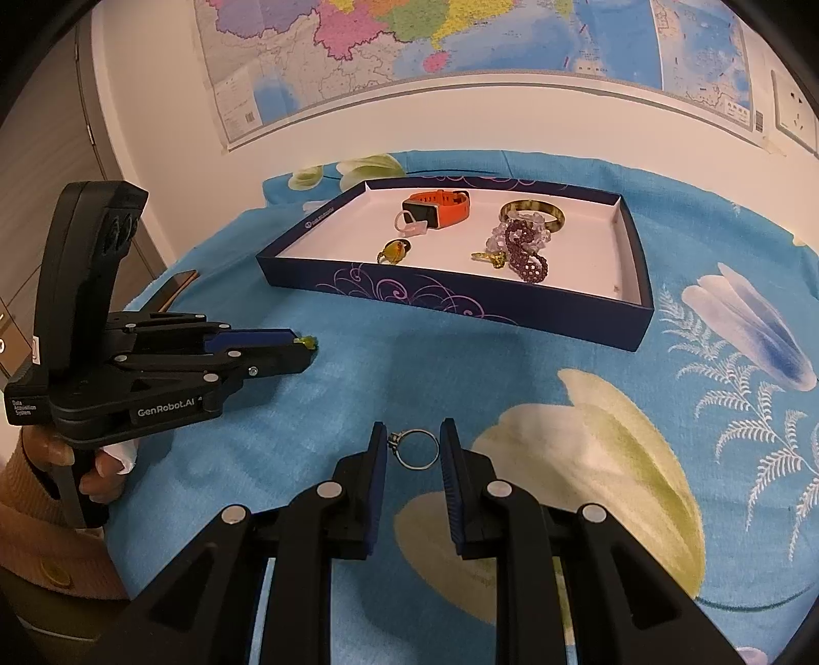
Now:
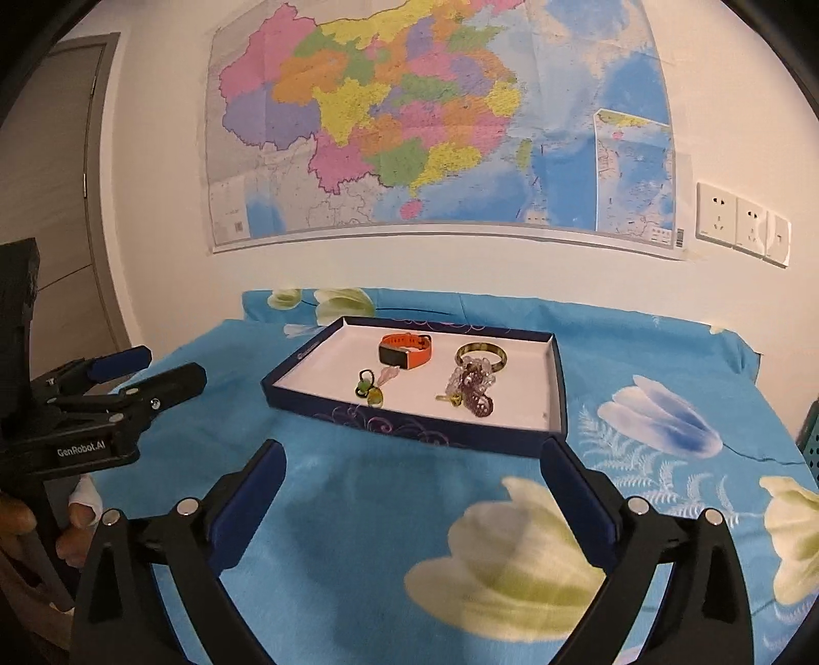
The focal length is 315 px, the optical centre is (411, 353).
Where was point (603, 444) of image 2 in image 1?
[691, 339]
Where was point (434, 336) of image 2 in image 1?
[472, 193]
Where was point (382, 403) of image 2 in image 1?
[400, 260]
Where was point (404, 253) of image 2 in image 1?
[434, 110]
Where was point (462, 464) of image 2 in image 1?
[503, 343]
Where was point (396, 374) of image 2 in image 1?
[422, 232]
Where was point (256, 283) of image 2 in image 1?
[275, 170]
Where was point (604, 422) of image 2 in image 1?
[690, 310]
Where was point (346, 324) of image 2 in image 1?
[369, 189]
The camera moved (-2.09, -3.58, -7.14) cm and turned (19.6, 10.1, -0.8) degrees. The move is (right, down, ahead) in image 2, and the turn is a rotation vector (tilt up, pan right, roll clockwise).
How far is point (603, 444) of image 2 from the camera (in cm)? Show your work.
In image 1: (691, 339)
Lens distortion: too large to triangulate
Depth by eye ≈ 23.6 cm
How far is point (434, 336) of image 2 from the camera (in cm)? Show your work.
In image 1: (472, 193)
Lens distortion: too large to triangulate
Depth by eye ≈ 41.8 cm
